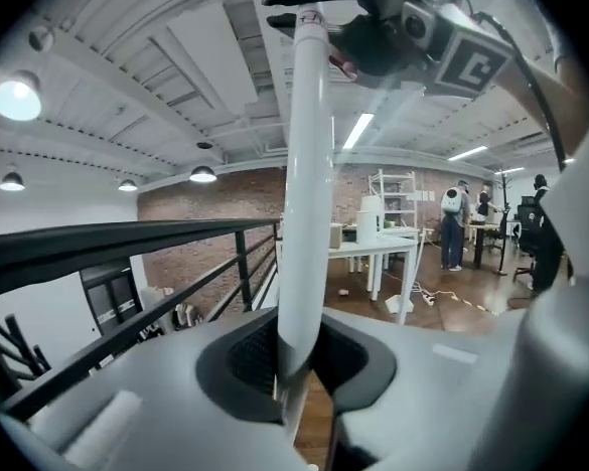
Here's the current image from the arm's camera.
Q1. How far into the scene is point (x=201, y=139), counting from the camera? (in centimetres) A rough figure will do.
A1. I'd estimate 243 centimetres.

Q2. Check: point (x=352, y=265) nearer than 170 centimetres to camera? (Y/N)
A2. N

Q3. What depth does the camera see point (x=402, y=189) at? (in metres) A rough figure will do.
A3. The camera is 3.73 metres from point (x=402, y=189).

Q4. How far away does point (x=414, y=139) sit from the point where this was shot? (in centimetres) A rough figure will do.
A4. Maybe 311 centimetres.

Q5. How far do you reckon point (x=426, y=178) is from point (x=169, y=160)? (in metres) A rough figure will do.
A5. About 7.92 metres.

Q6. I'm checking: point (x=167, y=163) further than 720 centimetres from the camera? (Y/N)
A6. N

